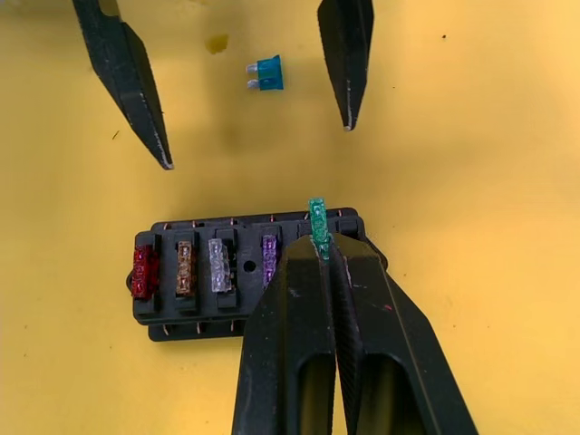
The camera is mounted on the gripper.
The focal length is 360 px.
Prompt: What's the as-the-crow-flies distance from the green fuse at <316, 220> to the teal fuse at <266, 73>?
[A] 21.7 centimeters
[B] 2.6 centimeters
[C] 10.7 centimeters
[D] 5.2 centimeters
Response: C

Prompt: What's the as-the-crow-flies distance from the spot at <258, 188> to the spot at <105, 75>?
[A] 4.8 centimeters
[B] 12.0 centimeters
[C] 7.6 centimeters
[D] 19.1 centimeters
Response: C

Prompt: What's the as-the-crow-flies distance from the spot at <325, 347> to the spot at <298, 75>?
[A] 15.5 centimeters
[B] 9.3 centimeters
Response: A

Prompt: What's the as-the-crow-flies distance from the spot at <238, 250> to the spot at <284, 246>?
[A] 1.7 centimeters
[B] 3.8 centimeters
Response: A

